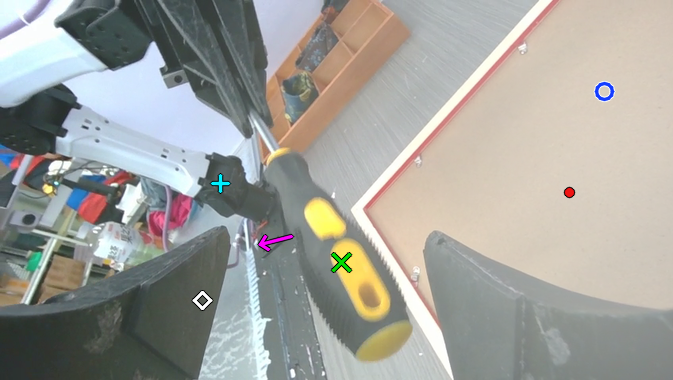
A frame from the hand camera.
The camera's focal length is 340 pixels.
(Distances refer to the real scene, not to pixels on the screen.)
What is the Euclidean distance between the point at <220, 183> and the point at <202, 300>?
About 46.2 cm

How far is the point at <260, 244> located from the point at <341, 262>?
About 53.0 cm

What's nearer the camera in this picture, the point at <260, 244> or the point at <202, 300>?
The point at <202, 300>

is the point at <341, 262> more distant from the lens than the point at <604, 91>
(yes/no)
No

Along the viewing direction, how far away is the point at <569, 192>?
About 28.5 cm

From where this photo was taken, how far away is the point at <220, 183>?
About 55.7 cm

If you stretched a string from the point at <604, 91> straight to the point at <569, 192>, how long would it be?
About 9.7 cm

